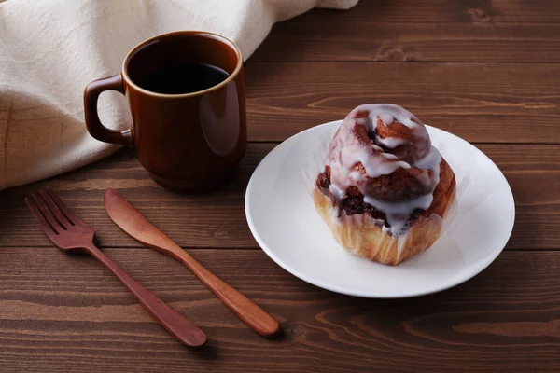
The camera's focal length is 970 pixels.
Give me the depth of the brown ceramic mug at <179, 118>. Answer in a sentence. It's 62.2 centimeters away.
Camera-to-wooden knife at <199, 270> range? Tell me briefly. Looks like 60.8 centimeters.
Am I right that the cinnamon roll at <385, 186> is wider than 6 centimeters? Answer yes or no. yes
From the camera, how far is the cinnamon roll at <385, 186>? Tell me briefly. Estimated at 58.2 centimeters.
